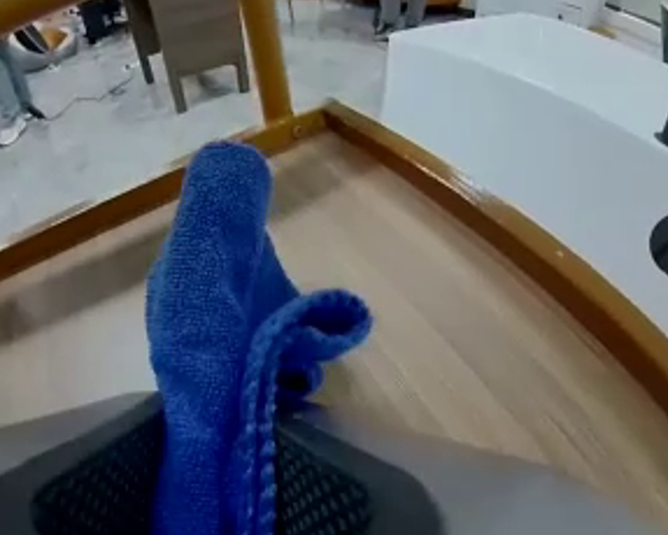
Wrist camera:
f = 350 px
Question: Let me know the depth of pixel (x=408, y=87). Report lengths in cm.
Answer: ~76.2 centimetres

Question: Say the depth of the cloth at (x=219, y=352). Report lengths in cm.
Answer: ~8.9 centimetres

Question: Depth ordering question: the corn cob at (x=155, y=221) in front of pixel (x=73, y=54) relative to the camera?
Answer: I can't see the corn cob here.

